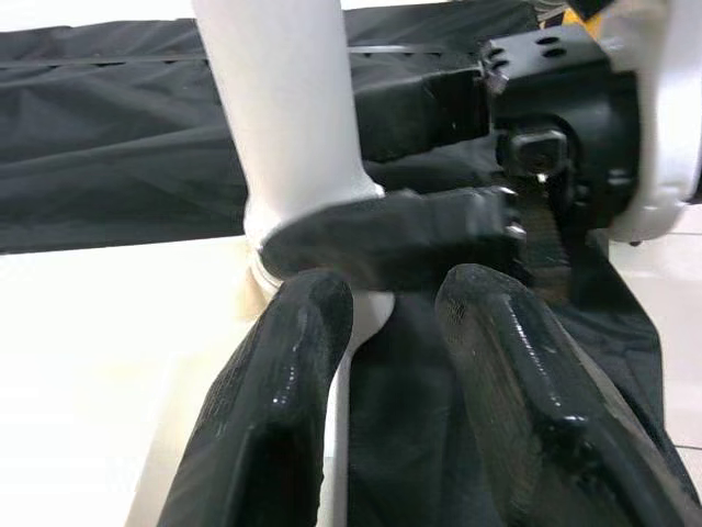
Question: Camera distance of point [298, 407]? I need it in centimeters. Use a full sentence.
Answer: From the look of it, point [298, 407] is 6.1 cm from the camera.

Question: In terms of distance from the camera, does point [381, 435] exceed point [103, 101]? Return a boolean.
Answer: False

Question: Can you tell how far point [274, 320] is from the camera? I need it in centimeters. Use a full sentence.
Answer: From the look of it, point [274, 320] is 7.3 cm from the camera.

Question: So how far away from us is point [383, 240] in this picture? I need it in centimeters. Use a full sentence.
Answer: From the look of it, point [383, 240] is 11.0 cm from the camera.

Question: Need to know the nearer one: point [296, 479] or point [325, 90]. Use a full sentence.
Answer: Of point [325, 90] and point [296, 479], the one nearer the lens is point [296, 479].

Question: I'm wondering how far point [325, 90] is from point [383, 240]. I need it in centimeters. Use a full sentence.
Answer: Measured in 3D, the distance from point [383, 240] to point [325, 90] is 4.9 cm.

